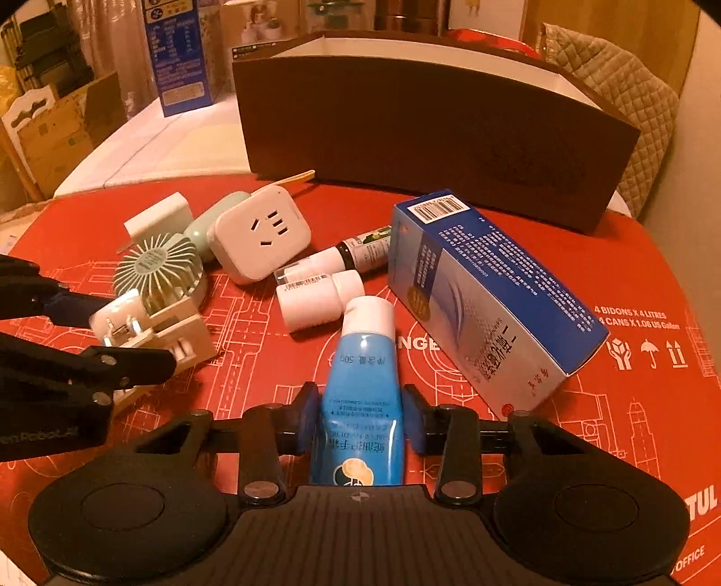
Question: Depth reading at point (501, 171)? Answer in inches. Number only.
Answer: 9.4

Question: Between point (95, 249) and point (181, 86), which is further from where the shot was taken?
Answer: point (181, 86)

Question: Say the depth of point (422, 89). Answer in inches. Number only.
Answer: 7.9

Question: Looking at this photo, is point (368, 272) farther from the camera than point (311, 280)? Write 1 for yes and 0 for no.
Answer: 1

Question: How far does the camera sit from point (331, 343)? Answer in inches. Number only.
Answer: 7.5

